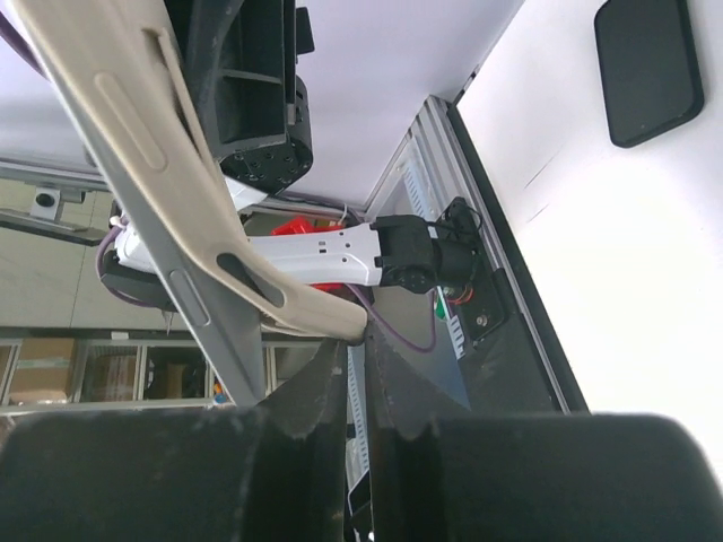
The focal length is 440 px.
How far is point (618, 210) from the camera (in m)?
0.405
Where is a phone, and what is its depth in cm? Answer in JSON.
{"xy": [646, 47], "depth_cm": 37.7}
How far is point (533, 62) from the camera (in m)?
0.515
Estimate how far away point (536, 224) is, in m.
0.497
